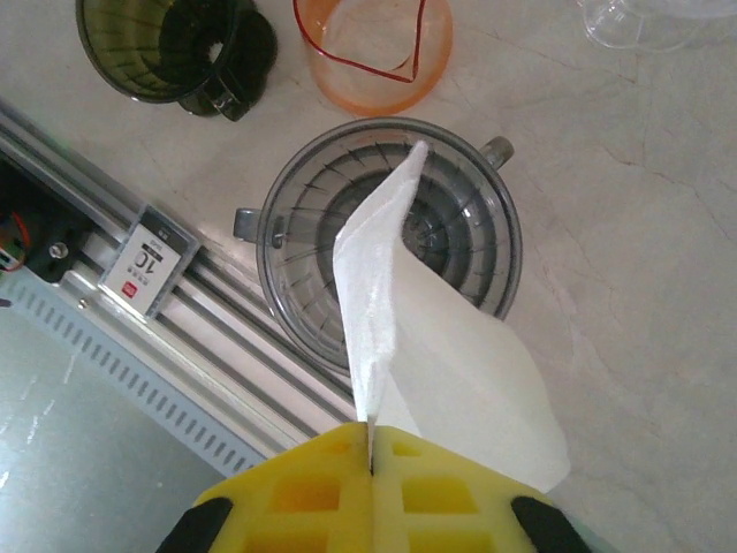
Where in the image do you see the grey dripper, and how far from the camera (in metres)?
[299, 219], 0.192 metres

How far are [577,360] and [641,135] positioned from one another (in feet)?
0.545

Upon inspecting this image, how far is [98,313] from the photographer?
15.71 inches

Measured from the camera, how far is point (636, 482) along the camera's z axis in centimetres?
34.7

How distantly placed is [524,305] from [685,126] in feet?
0.531

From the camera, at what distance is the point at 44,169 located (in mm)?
379

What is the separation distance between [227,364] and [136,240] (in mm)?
128

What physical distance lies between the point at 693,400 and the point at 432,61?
314mm

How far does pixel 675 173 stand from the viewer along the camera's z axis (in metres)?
0.310

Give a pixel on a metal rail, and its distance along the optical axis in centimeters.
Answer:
[230, 311], 38.0 centimeters

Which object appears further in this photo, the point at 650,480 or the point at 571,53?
the point at 650,480

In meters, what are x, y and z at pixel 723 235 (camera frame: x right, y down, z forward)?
(0.250, -0.029, 0.311)

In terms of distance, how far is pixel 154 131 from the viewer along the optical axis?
0.366 meters

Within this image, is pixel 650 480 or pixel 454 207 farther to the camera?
pixel 650 480

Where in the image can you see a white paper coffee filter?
(426, 334)

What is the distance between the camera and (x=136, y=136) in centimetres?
36.9

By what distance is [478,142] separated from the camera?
32.8cm

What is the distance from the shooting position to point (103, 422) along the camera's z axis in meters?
0.416

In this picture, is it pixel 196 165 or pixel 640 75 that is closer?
pixel 640 75

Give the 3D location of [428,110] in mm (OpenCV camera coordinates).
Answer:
(48, -123, 330)
